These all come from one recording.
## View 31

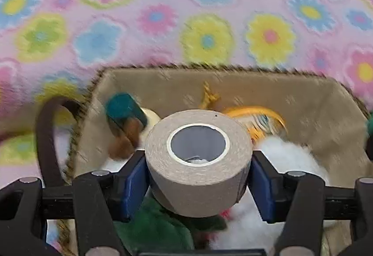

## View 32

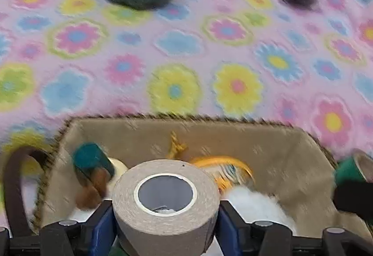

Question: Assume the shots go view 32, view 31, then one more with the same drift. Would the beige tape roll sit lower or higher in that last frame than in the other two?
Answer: higher

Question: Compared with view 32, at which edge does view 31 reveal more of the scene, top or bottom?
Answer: bottom

